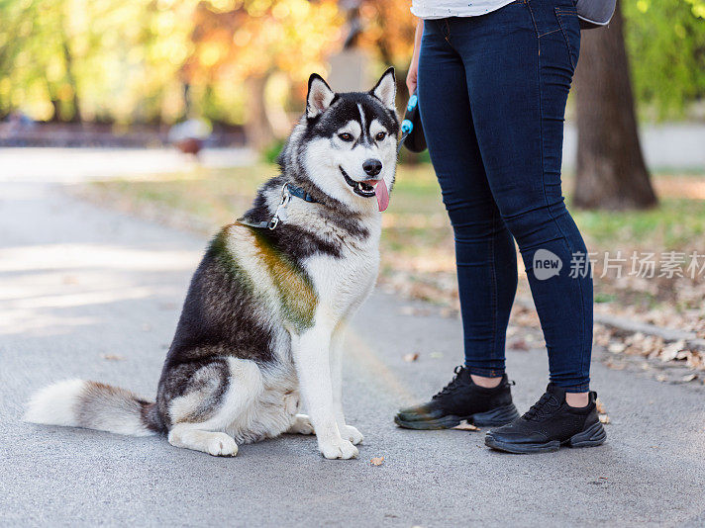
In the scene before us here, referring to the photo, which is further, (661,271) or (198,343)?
(661,271)

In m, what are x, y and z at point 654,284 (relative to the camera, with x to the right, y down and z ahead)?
(2.60, 0.17, 7.11)

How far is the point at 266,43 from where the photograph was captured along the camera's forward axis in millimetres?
24090

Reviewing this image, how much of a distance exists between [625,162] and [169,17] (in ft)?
59.5

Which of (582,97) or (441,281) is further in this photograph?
(582,97)

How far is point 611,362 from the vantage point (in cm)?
493

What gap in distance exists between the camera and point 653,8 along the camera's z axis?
39.6 ft

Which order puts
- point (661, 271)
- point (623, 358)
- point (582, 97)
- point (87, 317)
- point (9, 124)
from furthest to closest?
point (9, 124) > point (582, 97) > point (661, 271) > point (87, 317) > point (623, 358)

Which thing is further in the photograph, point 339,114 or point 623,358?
point 623,358

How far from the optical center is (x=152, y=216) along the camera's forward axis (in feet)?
44.9

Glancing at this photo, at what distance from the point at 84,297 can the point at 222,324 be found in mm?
4062

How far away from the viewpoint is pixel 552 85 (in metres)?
3.13

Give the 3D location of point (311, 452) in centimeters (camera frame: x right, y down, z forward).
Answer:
(-17, 77, 338)

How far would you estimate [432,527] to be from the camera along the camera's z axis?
8.52 feet

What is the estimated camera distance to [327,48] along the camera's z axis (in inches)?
939

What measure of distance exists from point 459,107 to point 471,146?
6.8 inches

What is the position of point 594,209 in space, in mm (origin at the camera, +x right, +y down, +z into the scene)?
(3469, -788, 11835)

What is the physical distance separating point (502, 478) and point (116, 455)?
1.50 metres

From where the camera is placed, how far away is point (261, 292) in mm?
3283

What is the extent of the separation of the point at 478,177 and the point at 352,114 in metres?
0.59

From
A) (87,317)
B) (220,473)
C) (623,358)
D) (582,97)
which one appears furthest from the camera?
(582,97)

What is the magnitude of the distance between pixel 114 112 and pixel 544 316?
5168cm

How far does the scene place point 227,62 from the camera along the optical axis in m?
25.4
